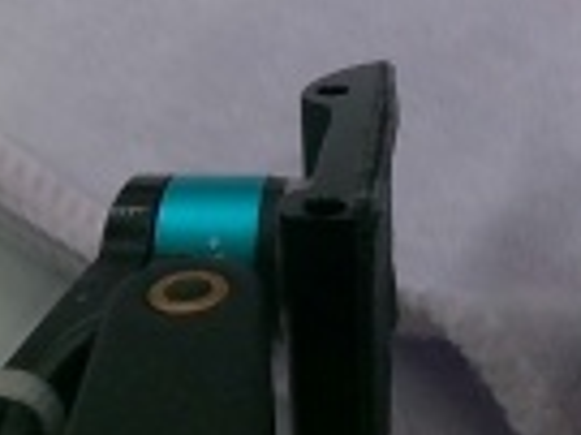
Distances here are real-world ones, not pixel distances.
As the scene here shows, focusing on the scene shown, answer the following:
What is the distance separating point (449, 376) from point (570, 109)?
54mm

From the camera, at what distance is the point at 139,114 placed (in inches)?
5.78

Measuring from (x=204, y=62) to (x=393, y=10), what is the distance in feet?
0.11

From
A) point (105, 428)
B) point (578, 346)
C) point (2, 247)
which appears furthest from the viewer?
point (2, 247)

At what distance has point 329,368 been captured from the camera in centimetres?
7.9

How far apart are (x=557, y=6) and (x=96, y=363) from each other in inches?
4.50

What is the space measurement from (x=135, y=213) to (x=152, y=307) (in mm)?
15

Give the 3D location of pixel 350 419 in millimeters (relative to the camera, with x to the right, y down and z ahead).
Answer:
(5, 17, 81)

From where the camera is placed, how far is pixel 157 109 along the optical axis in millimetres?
147

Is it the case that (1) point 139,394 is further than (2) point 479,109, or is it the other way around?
(2) point 479,109

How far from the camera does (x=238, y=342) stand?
0.07 meters

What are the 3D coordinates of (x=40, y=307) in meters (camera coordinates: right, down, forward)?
(-0.033, 0.012, 0.135)

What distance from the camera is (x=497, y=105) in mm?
140

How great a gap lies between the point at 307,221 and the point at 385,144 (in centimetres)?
1.8

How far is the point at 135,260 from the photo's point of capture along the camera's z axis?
8.4 centimetres

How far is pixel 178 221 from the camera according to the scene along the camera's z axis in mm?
84

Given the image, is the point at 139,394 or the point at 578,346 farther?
the point at 578,346

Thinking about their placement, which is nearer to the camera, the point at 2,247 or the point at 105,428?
the point at 105,428

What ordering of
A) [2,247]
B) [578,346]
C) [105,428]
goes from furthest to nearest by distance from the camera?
[2,247]
[578,346]
[105,428]

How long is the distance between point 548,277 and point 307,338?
0.05 m

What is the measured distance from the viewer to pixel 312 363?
0.261 feet

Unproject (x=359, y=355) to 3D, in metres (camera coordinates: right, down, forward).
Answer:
(0.006, 0.011, 0.079)

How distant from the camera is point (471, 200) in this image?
0.13 metres
